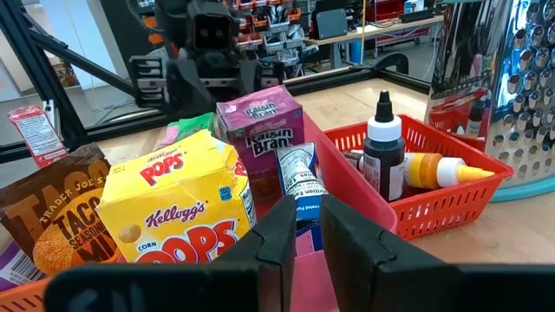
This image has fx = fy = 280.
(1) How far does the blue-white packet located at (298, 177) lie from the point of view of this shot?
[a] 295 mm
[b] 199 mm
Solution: [b]
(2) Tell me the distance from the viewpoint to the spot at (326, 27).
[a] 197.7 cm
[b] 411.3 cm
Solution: [a]
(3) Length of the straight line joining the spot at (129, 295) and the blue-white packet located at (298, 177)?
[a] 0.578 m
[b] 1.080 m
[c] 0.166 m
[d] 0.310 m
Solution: [c]
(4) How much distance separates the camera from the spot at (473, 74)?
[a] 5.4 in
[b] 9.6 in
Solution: [b]
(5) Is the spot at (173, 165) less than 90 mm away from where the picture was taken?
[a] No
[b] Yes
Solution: [a]
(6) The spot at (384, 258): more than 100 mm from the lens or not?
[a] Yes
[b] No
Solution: [b]
